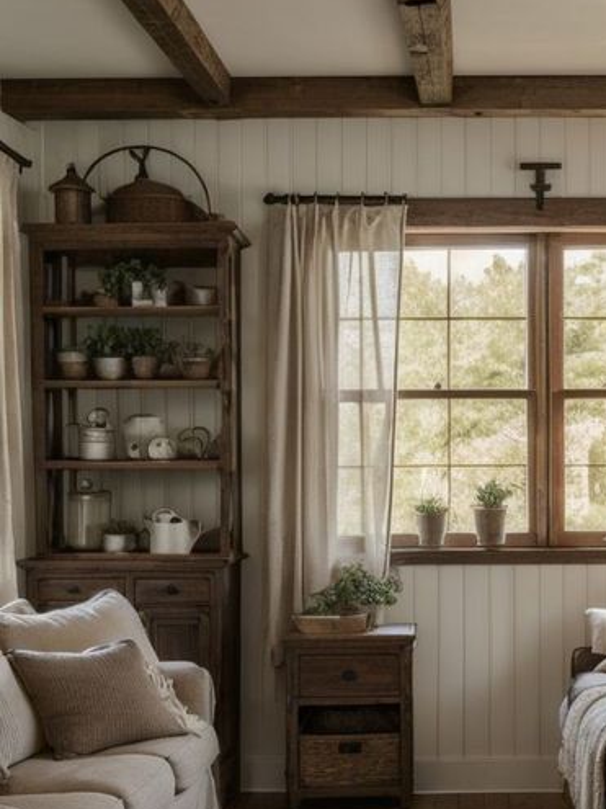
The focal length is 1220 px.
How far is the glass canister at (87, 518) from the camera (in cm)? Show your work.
Edge pixels: (87, 477), (85, 551)
Real size ~ 31.5 cm
Size in the image = sqrt((87 - 85)**2 + (551 - 477)**2) = 74 px
Distance from the camera = focal length * real size / size in the image = 1220 * 31.5 / 74 = 519.3 cm
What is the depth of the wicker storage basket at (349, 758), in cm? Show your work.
Edge pixels: (299, 762), (400, 760)
Real size ~ 40.2 cm
Size in the image = sqrt((400 - 299)**2 + (762 - 760)**2) = 101 px
Distance from the camera = focal length * real size / size in the image = 1220 * 40.2 / 101 = 485.6 cm
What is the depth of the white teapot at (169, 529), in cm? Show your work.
Edge pixels: (146, 529), (200, 529)
Real size ~ 22.3 cm
Size in the image = 200 - 146 = 54 px
Distance from the camera = focal length * real size / size in the image = 1220 * 22.3 / 54 = 503.8 cm
